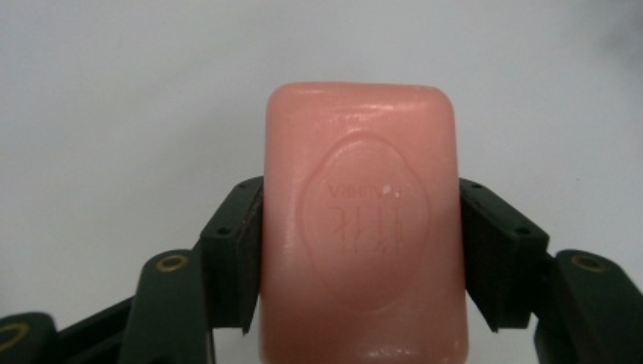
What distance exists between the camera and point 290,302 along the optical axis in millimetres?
77

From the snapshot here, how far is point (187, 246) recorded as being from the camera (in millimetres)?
150

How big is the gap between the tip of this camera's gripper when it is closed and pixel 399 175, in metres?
0.034

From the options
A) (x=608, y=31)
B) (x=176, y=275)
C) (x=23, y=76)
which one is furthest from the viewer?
(x=608, y=31)

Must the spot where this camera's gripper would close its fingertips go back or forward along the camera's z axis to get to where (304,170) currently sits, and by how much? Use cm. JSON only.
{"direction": "back", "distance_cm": 3.2}

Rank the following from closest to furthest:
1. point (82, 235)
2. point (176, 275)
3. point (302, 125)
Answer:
point (176, 275)
point (302, 125)
point (82, 235)

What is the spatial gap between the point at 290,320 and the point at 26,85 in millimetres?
190

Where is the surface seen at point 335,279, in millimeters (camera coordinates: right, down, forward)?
(4, 23, 77)

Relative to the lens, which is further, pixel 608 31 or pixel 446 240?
pixel 608 31

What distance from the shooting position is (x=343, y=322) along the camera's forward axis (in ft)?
0.251

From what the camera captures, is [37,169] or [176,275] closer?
[176,275]

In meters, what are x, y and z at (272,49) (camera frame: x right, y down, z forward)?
(-0.027, -0.073, 0.182)

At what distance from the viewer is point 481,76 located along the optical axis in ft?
0.601

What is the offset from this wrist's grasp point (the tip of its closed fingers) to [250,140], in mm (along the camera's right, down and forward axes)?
(-46, -27, 54)

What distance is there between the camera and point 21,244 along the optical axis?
146mm

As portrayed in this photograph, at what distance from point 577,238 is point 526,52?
0.354 feet

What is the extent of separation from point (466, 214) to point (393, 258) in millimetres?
23

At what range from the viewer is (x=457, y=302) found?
79 millimetres

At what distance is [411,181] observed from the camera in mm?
81

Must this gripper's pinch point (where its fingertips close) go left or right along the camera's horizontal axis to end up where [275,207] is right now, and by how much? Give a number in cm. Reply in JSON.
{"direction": "left", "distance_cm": 2.2}

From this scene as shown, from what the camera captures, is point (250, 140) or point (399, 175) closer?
point (399, 175)

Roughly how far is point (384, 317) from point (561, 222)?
13.5 centimetres

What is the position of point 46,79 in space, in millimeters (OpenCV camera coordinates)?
(-143, -53, 170)

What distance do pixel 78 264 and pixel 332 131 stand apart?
0.138 metres

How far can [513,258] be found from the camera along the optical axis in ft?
0.222

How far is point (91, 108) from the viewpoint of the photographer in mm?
167

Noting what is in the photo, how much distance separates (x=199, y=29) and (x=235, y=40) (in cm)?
2.2
